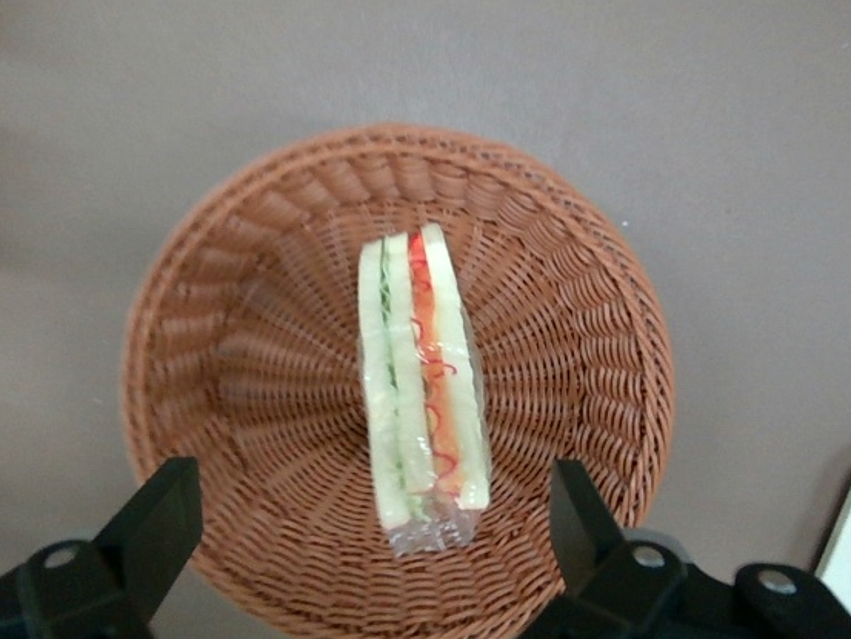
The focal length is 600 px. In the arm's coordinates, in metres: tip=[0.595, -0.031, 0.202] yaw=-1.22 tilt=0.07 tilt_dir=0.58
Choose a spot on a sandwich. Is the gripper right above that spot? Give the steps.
Sandwich: at (420, 384)
Spot straight below the gripper: (399, 372)
Error right in the picture ≈ 0.010 m
Error up in the picture ≈ -0.005 m
Picture right, in the arm's axes = (cos(yaw), sin(yaw)) = (cos(-1.22), sin(-1.22)) = (0.344, -0.939)
Picture up, in the arm's axes = (-sin(yaw), cos(yaw)) = (0.939, 0.344)
Move = error right * picture right + error up * picture up = 0.010 * (0.344, -0.939) + (-0.005) * (0.939, 0.344) = (-0.001, -0.011) m
New position = tip + move = (0.595, -0.031) + (-0.001, -0.011) = (0.594, -0.042) m
Distance to move = sqrt((-0.001)^2 + (-0.011)^2) = 0.011 m
Lined up (within 0.02 m)? 0.011 < 0.02, so yes
